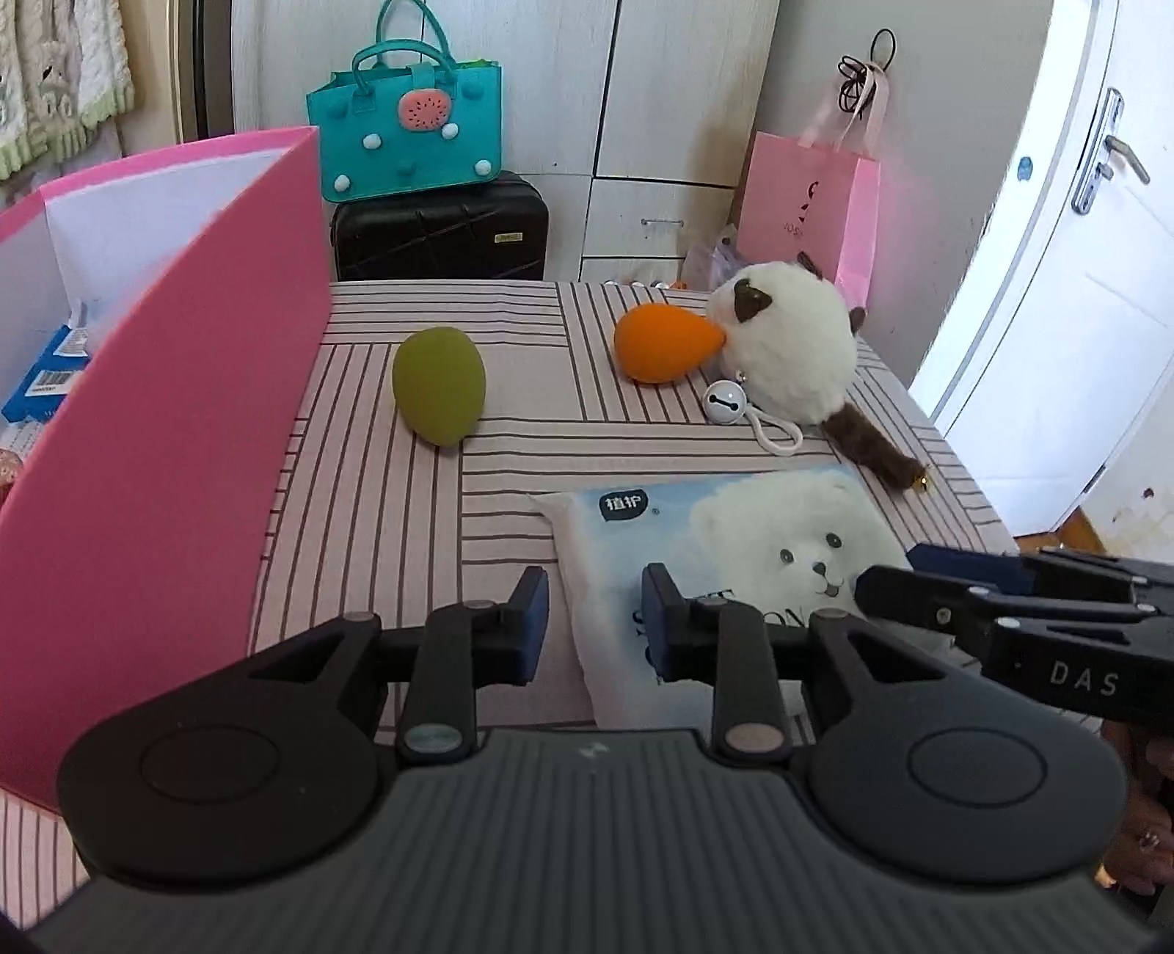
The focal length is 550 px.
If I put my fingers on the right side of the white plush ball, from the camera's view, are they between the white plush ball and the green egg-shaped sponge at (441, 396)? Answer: no
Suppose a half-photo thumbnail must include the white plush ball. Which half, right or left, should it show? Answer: right
